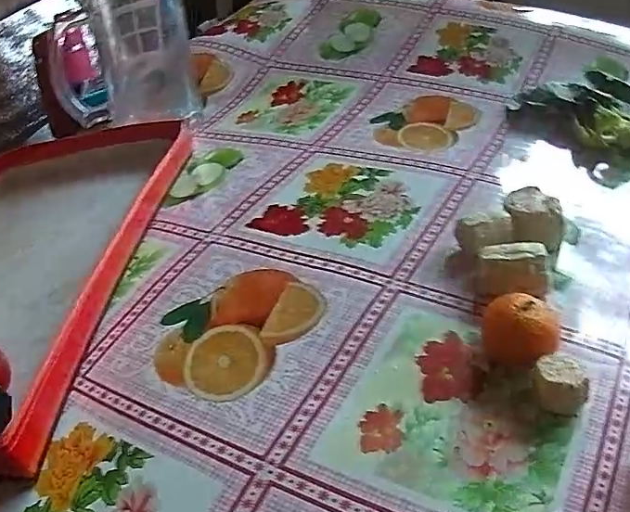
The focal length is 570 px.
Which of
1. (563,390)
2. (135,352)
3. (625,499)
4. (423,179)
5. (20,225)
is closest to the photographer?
(625,499)

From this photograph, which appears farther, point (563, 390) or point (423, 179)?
point (423, 179)

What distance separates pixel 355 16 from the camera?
0.567m

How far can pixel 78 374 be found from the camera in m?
0.273

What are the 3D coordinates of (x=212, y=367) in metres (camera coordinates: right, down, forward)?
(-0.049, 0.050, 0.262)

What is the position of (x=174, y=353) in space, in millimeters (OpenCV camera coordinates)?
(-70, 45, 274)

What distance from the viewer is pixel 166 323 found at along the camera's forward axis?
11.55 inches

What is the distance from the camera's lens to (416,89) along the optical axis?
1.572 feet

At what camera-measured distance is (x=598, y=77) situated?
417 millimetres

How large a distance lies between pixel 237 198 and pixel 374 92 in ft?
0.584

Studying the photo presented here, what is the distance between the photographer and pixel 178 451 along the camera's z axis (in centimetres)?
22.6

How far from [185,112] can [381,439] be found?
1.170 ft

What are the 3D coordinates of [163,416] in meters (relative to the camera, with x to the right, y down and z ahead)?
(-0.069, 0.068, 0.242)

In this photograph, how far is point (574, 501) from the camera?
0.597 feet

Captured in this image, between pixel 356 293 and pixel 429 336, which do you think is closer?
pixel 429 336

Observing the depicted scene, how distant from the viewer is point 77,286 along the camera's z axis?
0.330 meters

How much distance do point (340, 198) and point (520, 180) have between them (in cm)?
11.9

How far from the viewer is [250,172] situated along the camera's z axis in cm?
41.1

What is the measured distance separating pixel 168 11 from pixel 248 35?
16.1 cm

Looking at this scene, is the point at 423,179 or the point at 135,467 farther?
the point at 423,179

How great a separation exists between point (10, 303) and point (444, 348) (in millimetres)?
268

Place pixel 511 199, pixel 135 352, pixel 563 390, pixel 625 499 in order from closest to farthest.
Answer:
pixel 625 499 < pixel 563 390 < pixel 135 352 < pixel 511 199

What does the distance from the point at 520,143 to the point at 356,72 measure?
0.592ft
